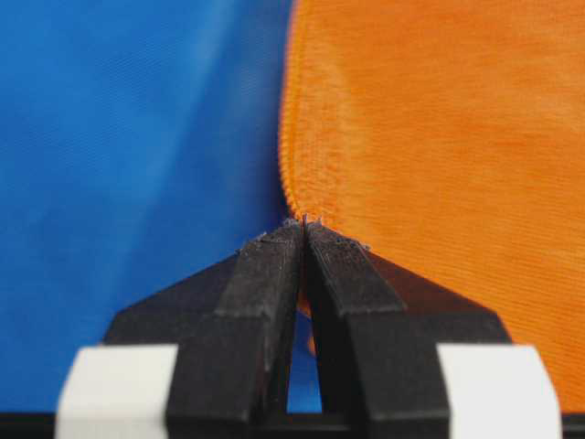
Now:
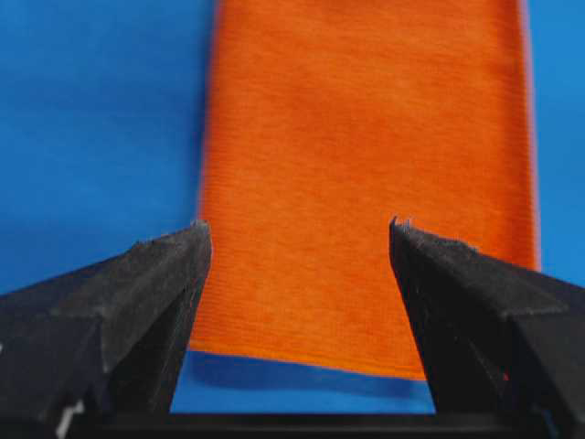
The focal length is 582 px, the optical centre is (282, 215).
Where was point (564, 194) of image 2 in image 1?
out of view
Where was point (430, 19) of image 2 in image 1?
out of view
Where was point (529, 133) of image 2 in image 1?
out of view
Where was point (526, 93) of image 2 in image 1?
out of view
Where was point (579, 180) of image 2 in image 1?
out of view
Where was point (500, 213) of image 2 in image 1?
out of view
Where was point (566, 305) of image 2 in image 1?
on the gripper
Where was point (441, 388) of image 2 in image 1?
on the gripper
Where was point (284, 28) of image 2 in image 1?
out of view
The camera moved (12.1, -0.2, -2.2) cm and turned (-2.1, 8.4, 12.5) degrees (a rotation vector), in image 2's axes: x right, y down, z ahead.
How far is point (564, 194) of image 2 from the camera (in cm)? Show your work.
Match in image 1: out of view, so can't triangulate
Depth by eye: about 27.0 cm
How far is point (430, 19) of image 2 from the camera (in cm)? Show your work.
Match in image 1: out of view, so can't triangulate
Depth by eye: about 28.3 cm
